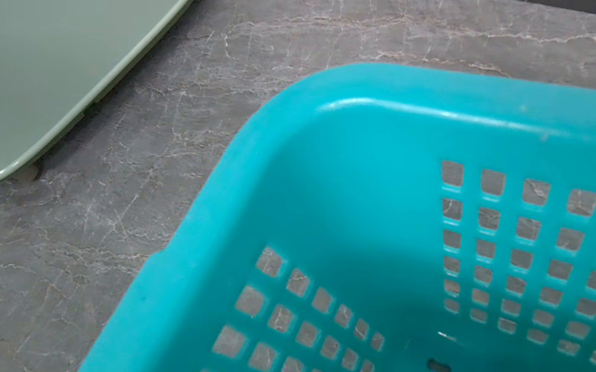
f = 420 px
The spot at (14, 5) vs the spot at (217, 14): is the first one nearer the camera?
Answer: yep
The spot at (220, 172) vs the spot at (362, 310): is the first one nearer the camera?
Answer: yep
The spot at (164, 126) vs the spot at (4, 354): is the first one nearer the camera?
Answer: nope
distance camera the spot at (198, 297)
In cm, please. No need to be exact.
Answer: Roughly 10 cm from the viewpoint.
